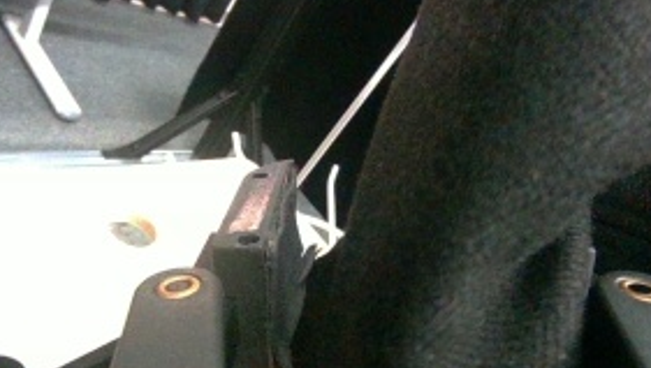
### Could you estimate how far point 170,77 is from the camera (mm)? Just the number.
2001

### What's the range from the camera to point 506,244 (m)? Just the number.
0.062

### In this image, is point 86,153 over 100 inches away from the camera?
no

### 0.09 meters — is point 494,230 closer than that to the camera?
yes

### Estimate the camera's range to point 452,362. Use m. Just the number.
0.064

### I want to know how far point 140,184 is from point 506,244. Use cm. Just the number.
53.4

